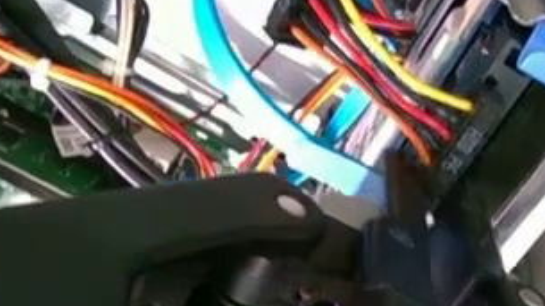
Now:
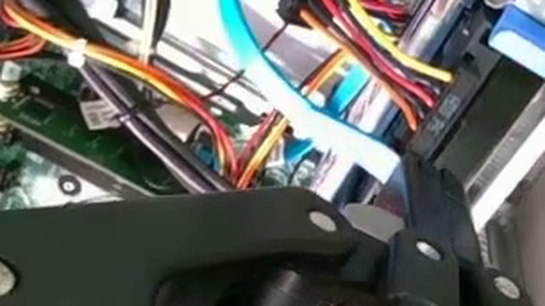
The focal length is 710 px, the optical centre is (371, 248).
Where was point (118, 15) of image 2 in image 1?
[94, 31]
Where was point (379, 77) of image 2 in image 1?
[384, 104]
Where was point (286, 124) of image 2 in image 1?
[278, 150]
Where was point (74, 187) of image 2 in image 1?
hidden
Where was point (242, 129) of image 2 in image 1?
[229, 155]
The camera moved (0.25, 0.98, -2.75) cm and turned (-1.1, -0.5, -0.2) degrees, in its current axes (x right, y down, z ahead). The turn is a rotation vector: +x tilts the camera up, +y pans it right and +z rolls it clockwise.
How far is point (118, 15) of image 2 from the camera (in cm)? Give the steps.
In image 1: (94, 31)
Lens distortion: small
With the camera's turn undone = (94, 31) rotated by (1.1, 0.5, 0.2) degrees = (100, 16)
Disparity in x = 100 − 118 = -18 px
Pixels from centre = 100 − 371 = -271 px
Depth = (focal length × move right − pixels from centre × move ahead) ÷ disparity = (710 × 0.25 − (-271) × (-2.75)) ÷ (-18) = (177.5 − 745.25) ÷ (-18) = -567.75 ÷ (-18) = 31.5 cm
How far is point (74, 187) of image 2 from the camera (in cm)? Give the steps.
In image 1: hidden, so can't triangulate
Estimated depth ≈ 36.5 cm
